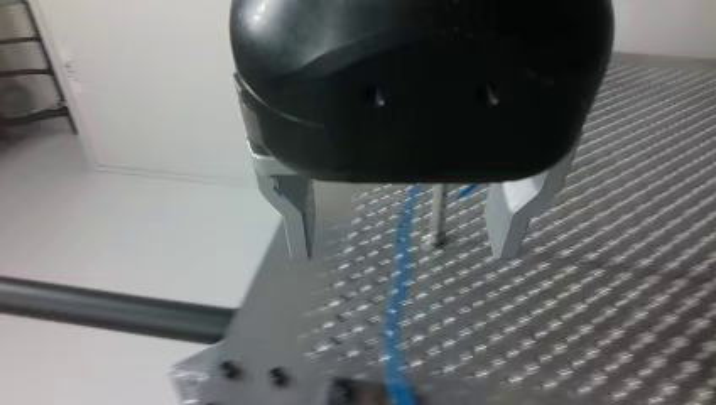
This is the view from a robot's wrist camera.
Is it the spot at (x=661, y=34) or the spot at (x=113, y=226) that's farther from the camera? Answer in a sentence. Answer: It's the spot at (x=113, y=226).
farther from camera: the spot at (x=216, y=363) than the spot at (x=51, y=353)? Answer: Nope
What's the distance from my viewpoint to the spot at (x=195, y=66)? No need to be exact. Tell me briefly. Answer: Estimated at 1.5 metres.
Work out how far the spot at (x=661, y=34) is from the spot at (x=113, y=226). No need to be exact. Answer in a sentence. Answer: I get 1.5 metres.
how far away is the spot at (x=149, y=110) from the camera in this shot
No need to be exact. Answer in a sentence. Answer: I'd say 1.6 metres.
